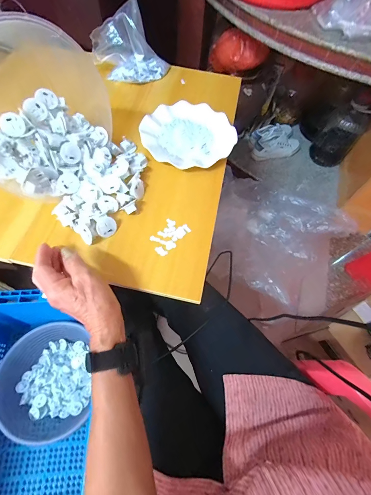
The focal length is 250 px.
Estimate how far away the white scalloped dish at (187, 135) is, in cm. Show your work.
Opposite edges: (139, 135), (237, 135)
True size ≈ 20.1 cm
Size in the image = 237 − 139 = 98 px
Depth = focal length × true size ÷ size in the image = 250 × 20.1 ÷ 98 = 51.3 cm
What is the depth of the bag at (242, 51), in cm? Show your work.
Opposite edges: (209, 51), (269, 51)
True size ≈ 22.9 cm
Size in the image = 269 − 209 = 60 px
Depth = focal length × true size ÷ size in the image = 250 × 22.9 ÷ 60 = 95.4 cm
